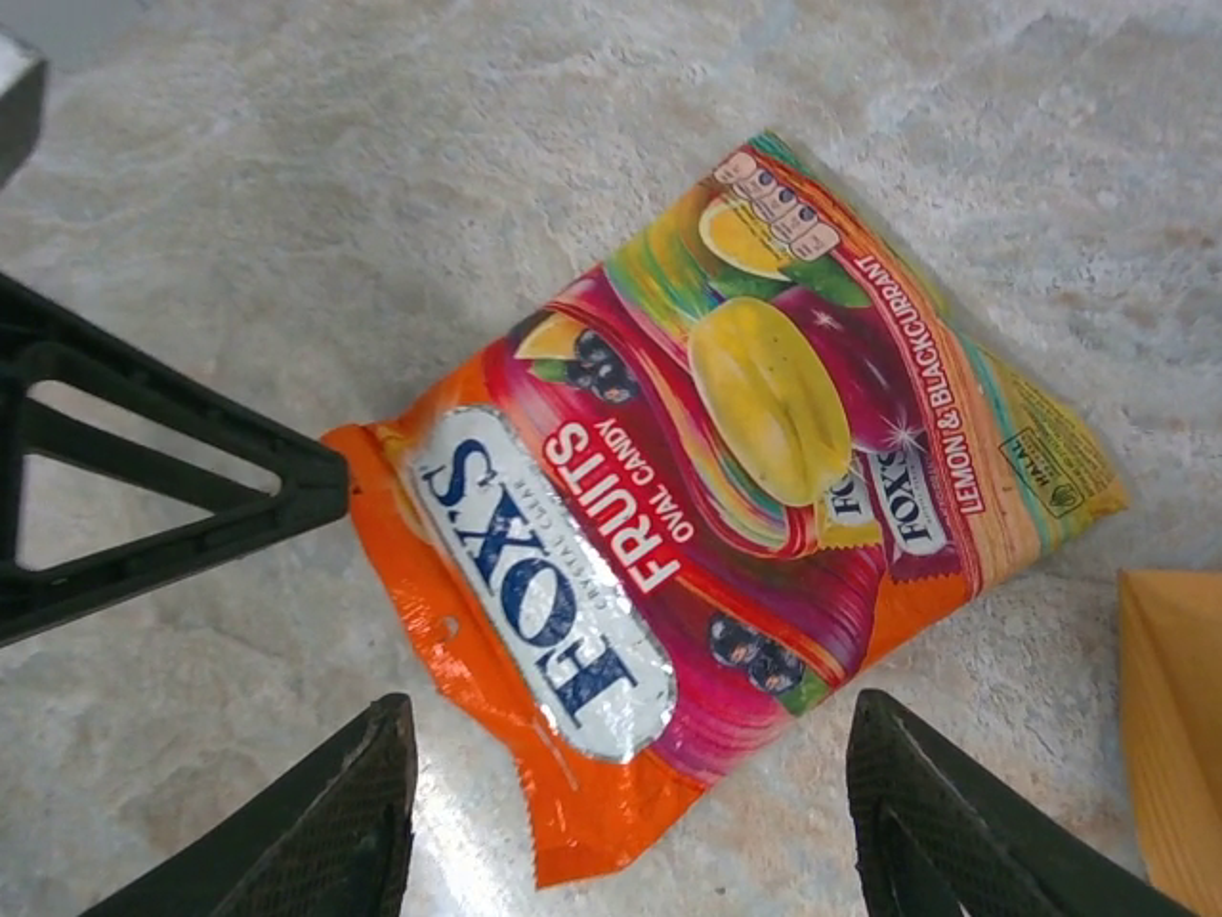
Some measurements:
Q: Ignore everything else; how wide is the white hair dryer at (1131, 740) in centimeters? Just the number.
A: White hair dryer not found.
